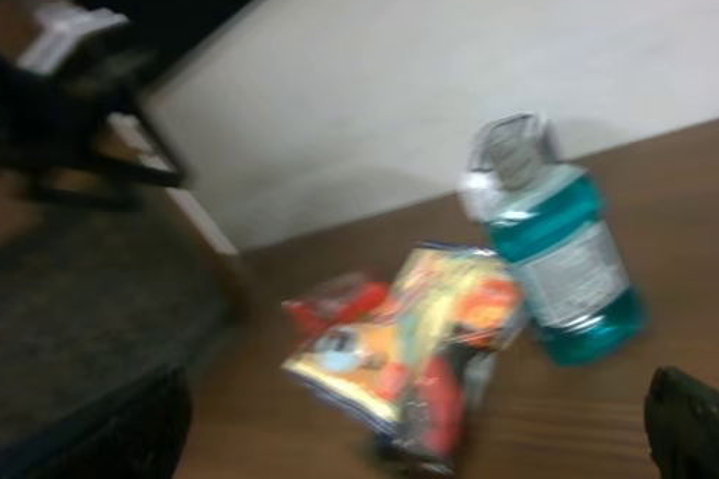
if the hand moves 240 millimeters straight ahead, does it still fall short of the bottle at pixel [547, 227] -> No.
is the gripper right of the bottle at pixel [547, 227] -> No.
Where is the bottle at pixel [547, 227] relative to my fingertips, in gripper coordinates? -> 80 millimeters to the right, 56 millimeters down, 191 millimeters forward.
